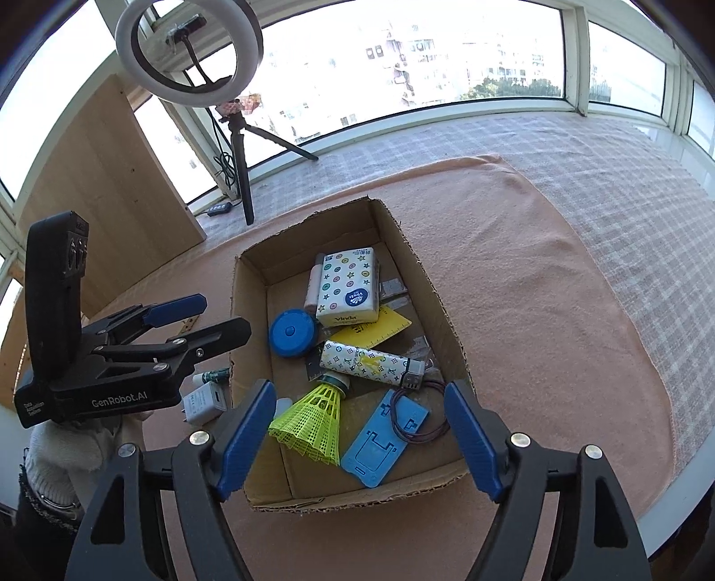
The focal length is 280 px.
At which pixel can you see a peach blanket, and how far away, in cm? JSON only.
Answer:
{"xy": [536, 277], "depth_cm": 23.7}

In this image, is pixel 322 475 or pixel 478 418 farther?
pixel 322 475

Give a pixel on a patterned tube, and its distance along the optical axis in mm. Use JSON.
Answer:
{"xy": [367, 362], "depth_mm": 211}

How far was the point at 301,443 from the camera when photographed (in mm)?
178

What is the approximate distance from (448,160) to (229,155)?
388 mm

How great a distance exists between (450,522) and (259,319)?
10.46 inches

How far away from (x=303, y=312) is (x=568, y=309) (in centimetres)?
26.5

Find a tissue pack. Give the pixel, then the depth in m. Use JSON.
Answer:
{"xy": [349, 286], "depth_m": 0.249}

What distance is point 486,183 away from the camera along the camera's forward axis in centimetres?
32.5

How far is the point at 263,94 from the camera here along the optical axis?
399 mm

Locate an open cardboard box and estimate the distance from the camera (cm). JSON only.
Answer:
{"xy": [429, 286], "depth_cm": 19.8}

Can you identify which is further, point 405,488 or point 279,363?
point 279,363

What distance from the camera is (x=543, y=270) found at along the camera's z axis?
238mm

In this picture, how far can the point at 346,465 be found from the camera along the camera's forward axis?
0.636 feet

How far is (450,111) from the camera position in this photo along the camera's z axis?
0.453m

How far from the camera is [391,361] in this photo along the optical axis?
210mm

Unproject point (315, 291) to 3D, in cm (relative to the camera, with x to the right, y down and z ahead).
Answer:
(-4.2, -1.8, 27.0)

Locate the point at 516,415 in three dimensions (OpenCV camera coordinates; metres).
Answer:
(0.128, 0.086, 0.185)

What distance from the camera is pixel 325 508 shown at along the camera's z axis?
0.135 metres

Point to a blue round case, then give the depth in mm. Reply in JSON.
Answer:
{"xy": [291, 333], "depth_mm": 262}

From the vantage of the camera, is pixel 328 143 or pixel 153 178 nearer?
pixel 153 178

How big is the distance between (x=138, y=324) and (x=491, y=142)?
1.831 feet

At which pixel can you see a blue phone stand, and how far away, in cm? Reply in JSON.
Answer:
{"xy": [384, 443], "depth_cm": 19.4}
